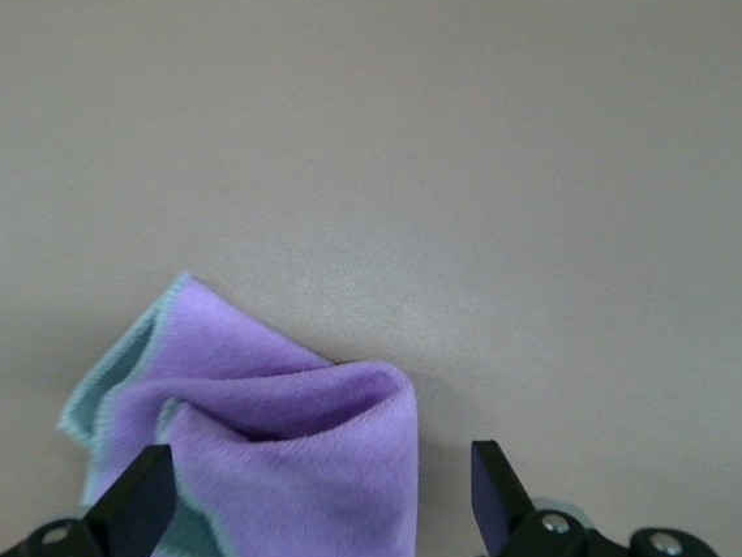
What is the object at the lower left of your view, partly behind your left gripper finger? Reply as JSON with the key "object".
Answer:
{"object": "cloth"}
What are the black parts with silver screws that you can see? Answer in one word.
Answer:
Gripper
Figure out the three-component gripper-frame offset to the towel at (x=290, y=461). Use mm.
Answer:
To touch the towel at (x=290, y=461), the robot must shift its gripper 16 mm left, 22 mm down and 35 mm forward.
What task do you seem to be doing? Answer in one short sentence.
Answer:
I seem to be handling a piece of fabric, perhaps to pick it up or fold it.
